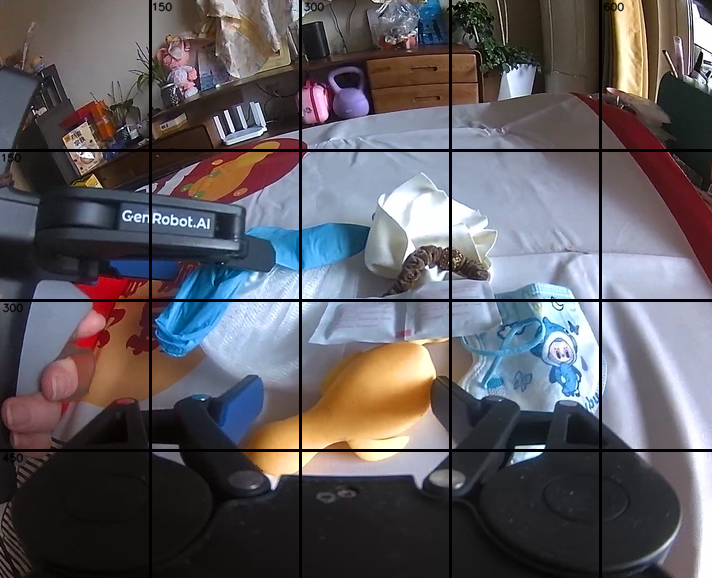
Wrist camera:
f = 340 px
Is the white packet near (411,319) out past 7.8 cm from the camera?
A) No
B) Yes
B) Yes
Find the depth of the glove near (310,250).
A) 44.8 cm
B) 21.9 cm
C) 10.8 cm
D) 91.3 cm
B) 21.9 cm
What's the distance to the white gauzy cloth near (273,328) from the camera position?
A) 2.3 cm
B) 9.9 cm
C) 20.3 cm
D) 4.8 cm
C) 20.3 cm
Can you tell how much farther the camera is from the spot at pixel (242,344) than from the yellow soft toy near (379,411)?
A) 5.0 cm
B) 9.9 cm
A) 5.0 cm
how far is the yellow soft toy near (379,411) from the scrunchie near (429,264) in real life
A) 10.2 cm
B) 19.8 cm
A) 10.2 cm
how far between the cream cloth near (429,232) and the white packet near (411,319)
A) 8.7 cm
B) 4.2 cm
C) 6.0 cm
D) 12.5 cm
C) 6.0 cm
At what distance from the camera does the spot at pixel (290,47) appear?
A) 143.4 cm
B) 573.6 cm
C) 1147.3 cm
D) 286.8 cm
A) 143.4 cm
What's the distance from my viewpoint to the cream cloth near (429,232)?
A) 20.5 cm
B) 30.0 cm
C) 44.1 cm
A) 20.5 cm
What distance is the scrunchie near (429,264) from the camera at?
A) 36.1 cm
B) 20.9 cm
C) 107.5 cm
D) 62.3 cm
B) 20.9 cm
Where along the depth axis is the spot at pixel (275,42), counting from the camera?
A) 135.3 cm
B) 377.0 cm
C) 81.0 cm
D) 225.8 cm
A) 135.3 cm
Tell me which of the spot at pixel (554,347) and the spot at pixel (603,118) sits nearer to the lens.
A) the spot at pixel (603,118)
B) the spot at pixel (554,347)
B) the spot at pixel (554,347)
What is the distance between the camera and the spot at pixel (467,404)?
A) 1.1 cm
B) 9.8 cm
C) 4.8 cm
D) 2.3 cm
B) 9.8 cm
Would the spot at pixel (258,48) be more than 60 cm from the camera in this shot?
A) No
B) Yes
B) Yes
